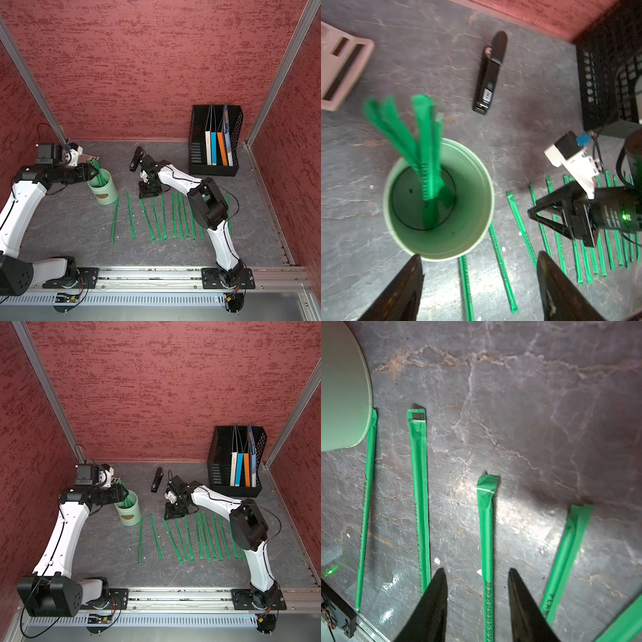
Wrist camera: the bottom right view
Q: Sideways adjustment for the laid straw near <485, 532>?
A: Right 0.4 centimetres.
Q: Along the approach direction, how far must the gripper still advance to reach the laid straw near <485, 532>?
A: 4.2 centimetres.
